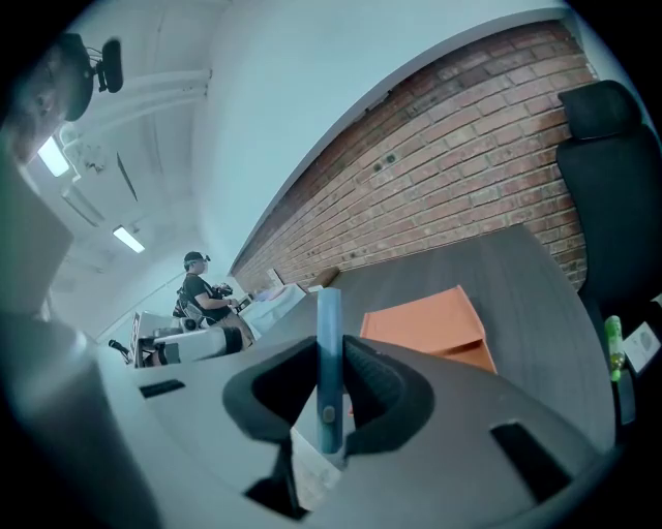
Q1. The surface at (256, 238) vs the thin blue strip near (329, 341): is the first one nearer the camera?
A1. nope

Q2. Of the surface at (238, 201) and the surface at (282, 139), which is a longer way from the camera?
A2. surface at (238, 201)

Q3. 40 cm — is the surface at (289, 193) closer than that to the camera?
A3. nope

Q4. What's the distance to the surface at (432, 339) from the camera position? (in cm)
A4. 23.4

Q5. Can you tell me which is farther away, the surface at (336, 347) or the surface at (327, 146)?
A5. surface at (327, 146)

